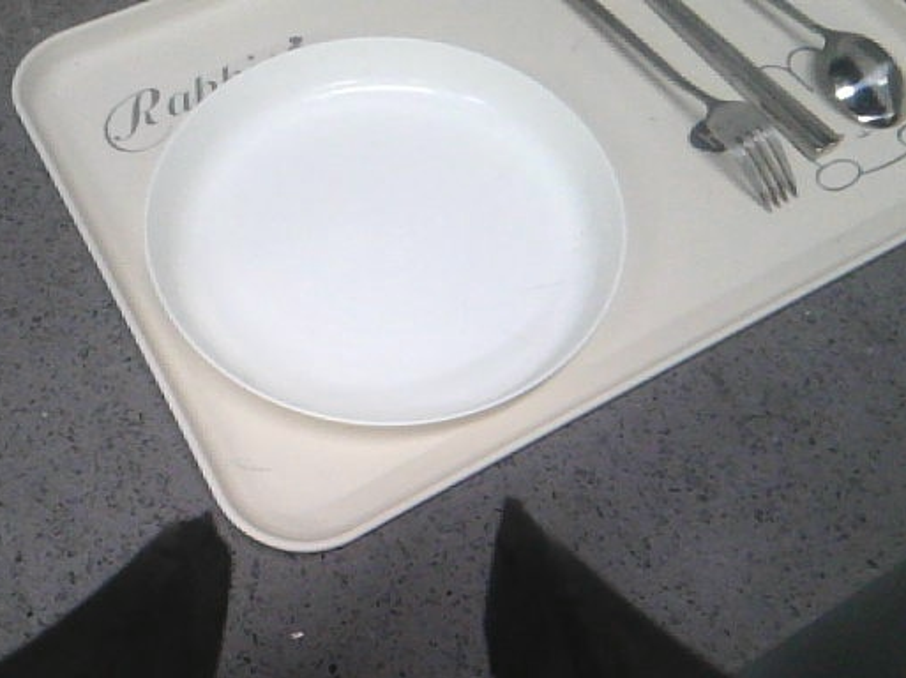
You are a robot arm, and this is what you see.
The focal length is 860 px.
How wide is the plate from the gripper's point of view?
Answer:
184 mm
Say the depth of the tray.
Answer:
391 mm
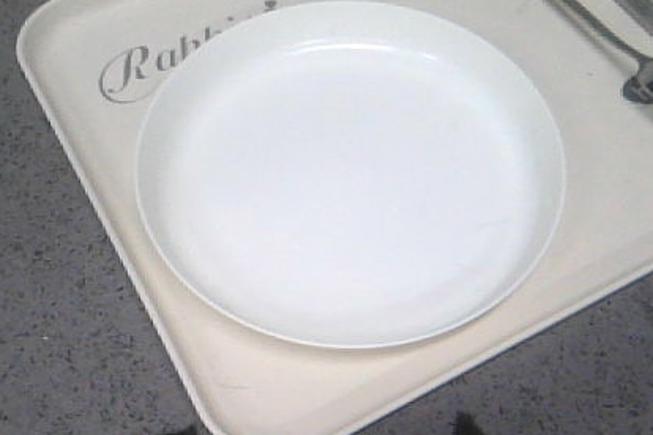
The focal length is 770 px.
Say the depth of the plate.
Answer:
355 mm
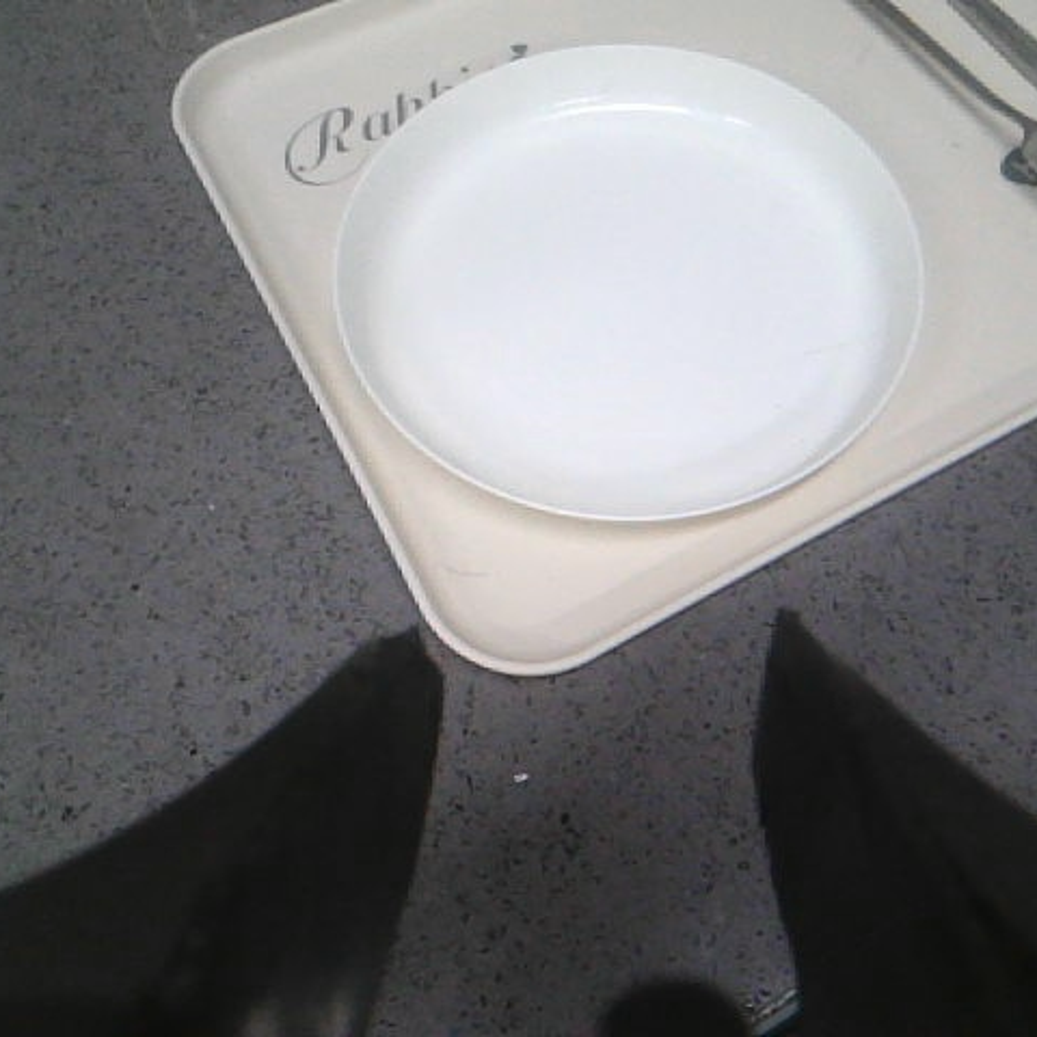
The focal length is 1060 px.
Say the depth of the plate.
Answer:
350 mm
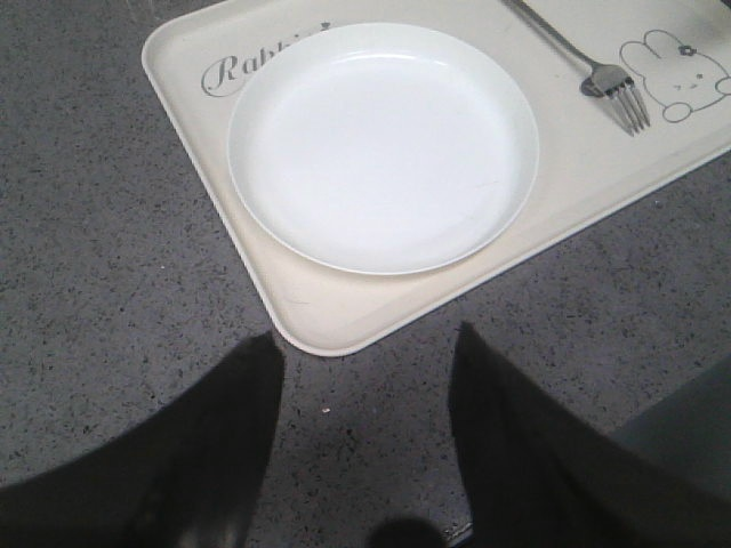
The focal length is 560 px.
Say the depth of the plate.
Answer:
355 mm
